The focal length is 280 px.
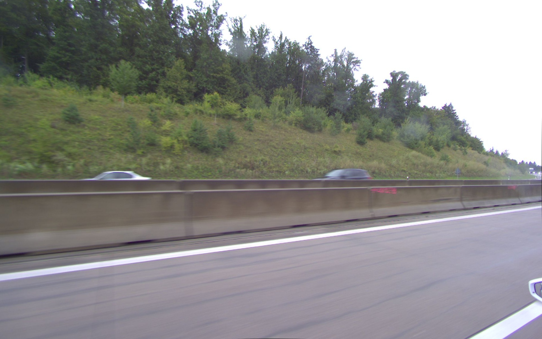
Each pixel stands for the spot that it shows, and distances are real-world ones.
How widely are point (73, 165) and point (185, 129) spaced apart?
13.6m

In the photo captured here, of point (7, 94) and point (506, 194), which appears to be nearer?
point (506, 194)

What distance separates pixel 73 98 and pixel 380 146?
168ft

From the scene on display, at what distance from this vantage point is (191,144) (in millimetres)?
33014

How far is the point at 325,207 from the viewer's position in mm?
8351

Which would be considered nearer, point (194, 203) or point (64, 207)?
point (64, 207)

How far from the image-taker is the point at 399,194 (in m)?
10.3

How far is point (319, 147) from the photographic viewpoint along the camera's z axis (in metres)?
45.1

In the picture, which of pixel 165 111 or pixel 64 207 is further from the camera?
pixel 165 111

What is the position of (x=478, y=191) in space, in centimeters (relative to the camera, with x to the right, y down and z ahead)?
(982, 93, 1327)

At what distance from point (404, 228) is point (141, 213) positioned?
646 centimetres

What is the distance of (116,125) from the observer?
31.1m

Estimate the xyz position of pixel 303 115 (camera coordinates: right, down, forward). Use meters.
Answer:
(5.41, -9.71, 50.30)

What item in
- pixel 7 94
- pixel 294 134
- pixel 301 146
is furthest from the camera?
pixel 294 134

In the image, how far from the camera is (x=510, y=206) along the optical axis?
42.3 feet

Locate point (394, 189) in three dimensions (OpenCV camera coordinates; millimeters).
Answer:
(4444, 629, 10138)

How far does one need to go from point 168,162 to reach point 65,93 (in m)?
19.4

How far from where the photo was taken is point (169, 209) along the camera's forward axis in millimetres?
6113

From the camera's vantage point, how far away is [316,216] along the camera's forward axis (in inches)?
317

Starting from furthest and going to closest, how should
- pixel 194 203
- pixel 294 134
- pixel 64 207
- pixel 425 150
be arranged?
1. pixel 425 150
2. pixel 294 134
3. pixel 194 203
4. pixel 64 207

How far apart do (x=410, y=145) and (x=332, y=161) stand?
33.5m

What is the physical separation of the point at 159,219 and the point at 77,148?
2592cm

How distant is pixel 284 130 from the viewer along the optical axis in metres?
46.0
